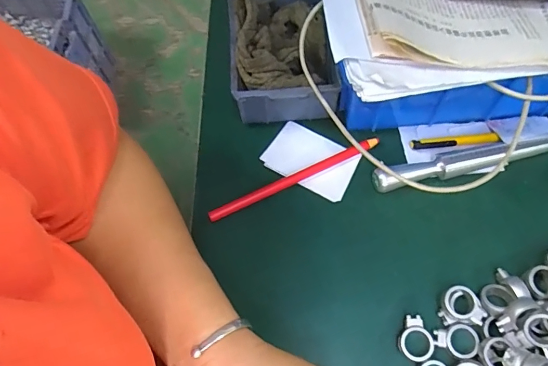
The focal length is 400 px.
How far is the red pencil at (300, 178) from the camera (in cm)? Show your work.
Edge pixels: (209, 217), (378, 141)
Actual size parallel to the image plane ≈ 16.9 cm
Size in the image = √((378 - 209)² + (217 - 141)²) = 185 px
Distance from the camera = focal length × actual size / size in the image = 400 × 16.9 / 185 = 36.5 cm
